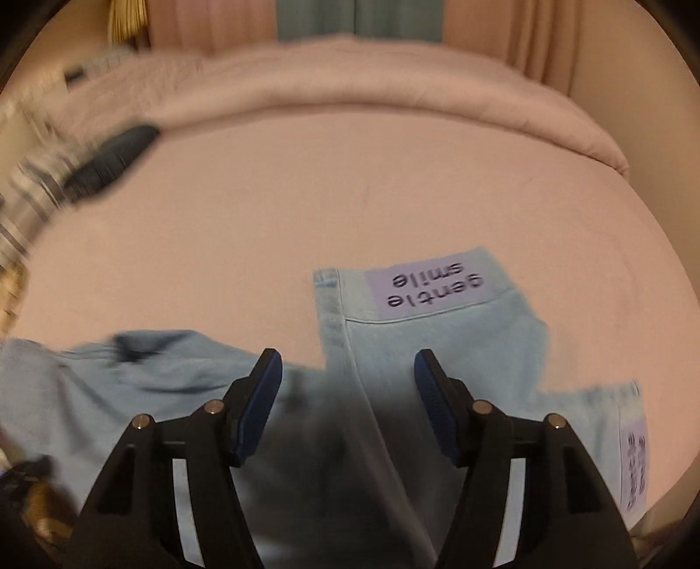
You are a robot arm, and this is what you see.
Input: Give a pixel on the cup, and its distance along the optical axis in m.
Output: No cup in this image
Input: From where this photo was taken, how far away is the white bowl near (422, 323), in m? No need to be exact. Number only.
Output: Not found
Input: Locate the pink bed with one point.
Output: (306, 197)
